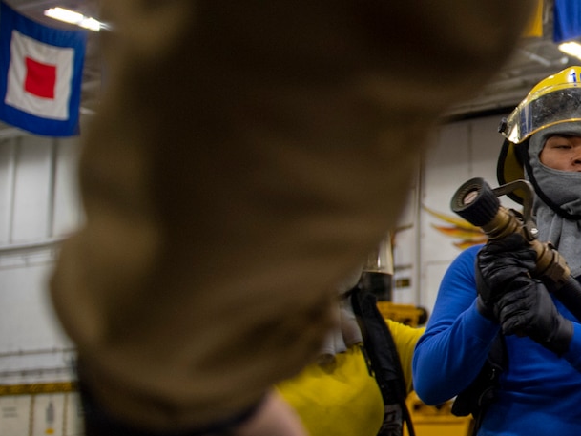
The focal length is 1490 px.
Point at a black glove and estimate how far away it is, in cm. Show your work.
Location: (501, 269)
Opposite edges: (478, 307), (521, 237)
Size in the image = √((521 − 478)² + (307 − 237)²) = 82 px
Actual size ≈ 15.0 cm
Depth = focal length × actual size / size in the image = 1490 × 15.0 / 82 = 272.6 cm
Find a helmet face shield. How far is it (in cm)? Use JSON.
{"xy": [567, 109], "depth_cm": 297.8}
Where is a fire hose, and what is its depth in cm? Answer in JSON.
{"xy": [547, 257], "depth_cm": 270.8}
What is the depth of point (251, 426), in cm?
146.3
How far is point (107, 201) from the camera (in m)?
1.426
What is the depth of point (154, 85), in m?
1.412
